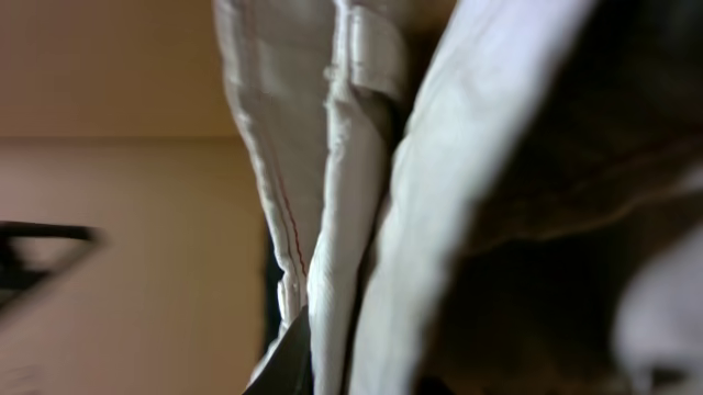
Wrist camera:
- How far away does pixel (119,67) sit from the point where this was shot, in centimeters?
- 55.8 centimetres.
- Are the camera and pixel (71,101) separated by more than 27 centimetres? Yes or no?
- Yes.
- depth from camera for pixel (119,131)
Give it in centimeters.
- 80.4 centimetres.
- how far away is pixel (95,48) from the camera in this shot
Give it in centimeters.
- 50.7 centimetres.
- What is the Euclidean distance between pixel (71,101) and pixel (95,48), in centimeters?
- 19.4 centimetres.
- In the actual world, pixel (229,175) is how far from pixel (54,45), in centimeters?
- 51.1 centimetres.
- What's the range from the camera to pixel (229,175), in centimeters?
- 96.9 centimetres.
